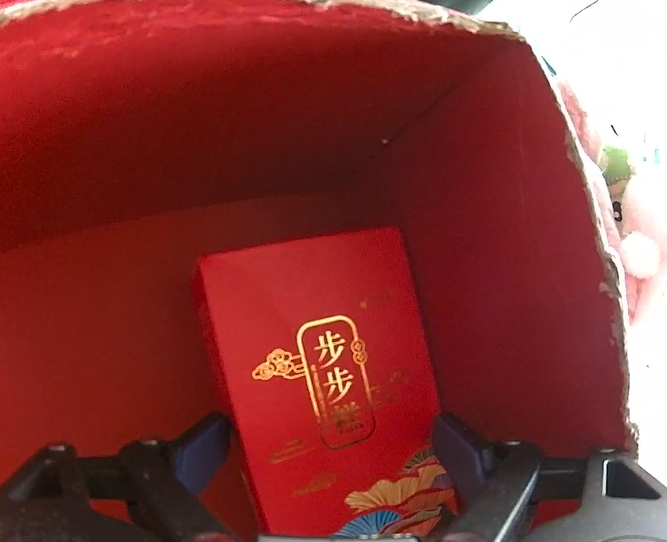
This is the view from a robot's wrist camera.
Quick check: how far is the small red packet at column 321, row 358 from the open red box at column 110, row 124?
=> Approx. 9.7 cm
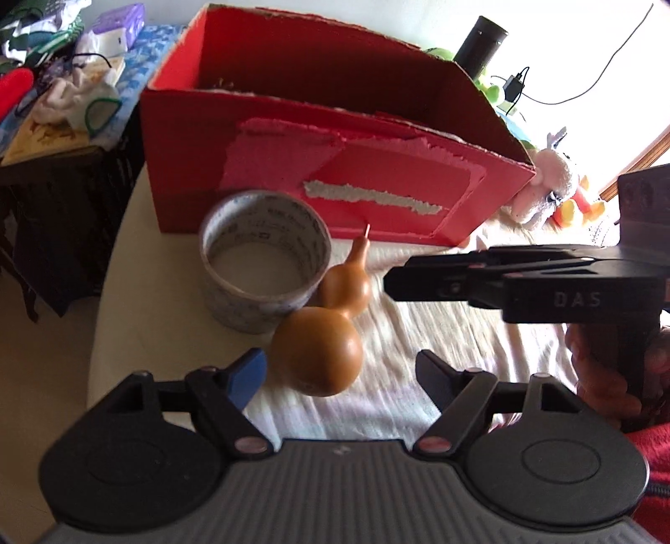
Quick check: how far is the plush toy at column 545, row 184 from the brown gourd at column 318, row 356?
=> Approx. 36.9 cm
